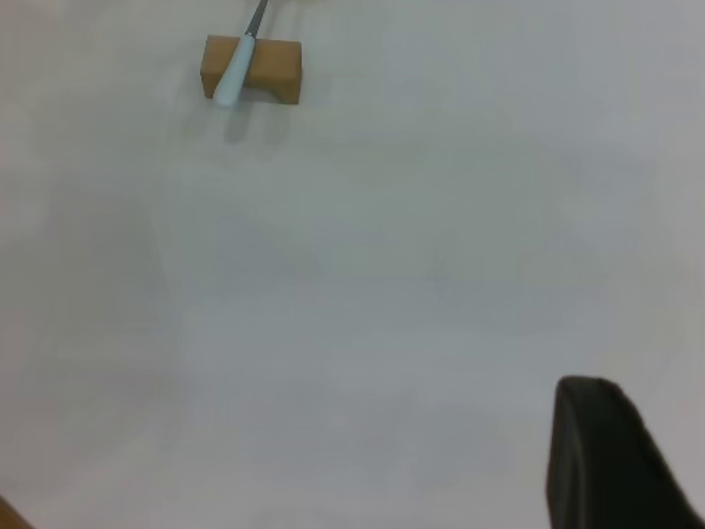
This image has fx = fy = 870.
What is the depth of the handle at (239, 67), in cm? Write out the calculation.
True size ≈ 4.6 cm
Endpoints: (221, 104), (254, 37)
Size in pixels = √((254 − 221)² + (104 − 37)²) = 75 px
Distance = focal length × true size ÷ size in pixels = 870 × 4.6 ÷ 75 = 53.4 cm
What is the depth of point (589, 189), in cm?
52.6
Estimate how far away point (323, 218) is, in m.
0.510
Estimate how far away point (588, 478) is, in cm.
9.4
